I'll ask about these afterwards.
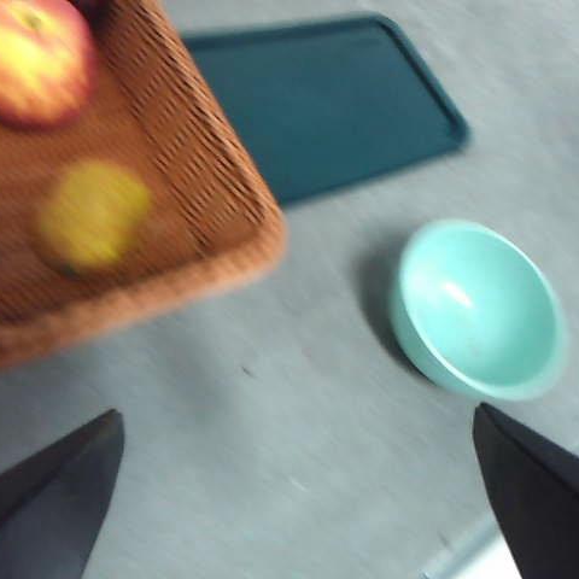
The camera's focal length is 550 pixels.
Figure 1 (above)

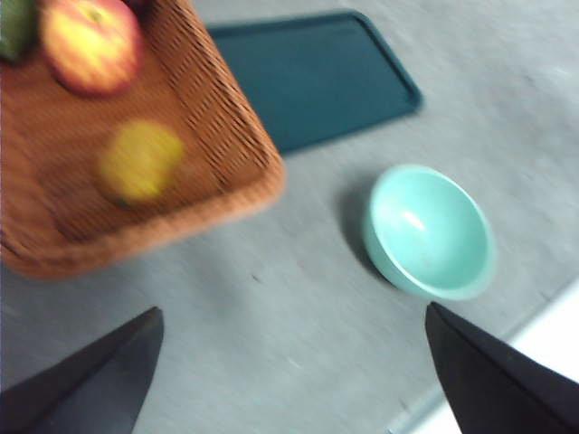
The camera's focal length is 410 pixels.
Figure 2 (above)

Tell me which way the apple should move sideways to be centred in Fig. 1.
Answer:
Right.
